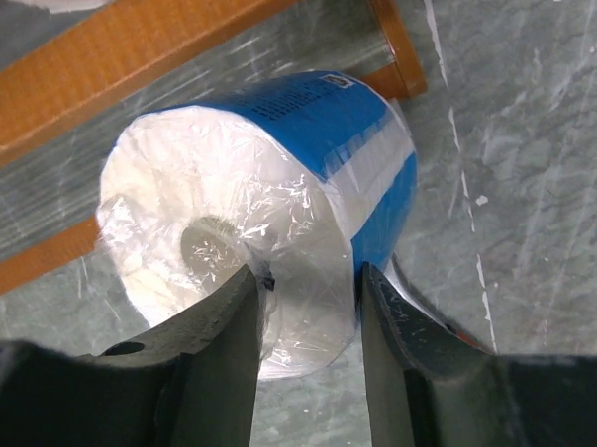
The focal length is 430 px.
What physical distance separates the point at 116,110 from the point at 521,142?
25.7 cm

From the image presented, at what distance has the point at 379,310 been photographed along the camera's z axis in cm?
9.8

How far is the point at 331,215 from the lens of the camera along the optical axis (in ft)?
0.408

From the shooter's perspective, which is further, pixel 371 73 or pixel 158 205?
pixel 371 73

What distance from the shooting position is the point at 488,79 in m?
0.245

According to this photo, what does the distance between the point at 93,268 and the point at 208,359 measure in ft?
0.939

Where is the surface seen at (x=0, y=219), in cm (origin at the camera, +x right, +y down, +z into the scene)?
(-21.3, -0.3, 32.3)

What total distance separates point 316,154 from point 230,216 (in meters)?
0.033

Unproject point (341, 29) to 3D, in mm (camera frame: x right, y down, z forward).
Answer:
(25, -115, 249)

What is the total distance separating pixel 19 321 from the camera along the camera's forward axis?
0.353 m

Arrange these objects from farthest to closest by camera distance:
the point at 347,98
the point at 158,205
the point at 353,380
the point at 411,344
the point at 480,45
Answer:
the point at 353,380
the point at 480,45
the point at 347,98
the point at 158,205
the point at 411,344

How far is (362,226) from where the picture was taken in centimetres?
13.8

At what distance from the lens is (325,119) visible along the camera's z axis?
14.7 centimetres

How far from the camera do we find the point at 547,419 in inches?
1.17

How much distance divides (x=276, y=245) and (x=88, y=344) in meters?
0.283

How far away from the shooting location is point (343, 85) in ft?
0.598

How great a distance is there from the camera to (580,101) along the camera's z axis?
0.785ft

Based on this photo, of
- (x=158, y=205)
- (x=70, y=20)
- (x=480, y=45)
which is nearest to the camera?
(x=70, y=20)

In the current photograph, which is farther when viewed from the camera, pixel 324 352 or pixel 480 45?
pixel 480 45

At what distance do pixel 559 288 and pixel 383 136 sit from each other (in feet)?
0.623

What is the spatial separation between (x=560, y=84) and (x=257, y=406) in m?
0.312

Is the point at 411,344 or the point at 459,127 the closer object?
the point at 411,344

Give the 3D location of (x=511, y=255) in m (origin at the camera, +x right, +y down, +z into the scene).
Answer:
(0.142, 0.021, 0.273)
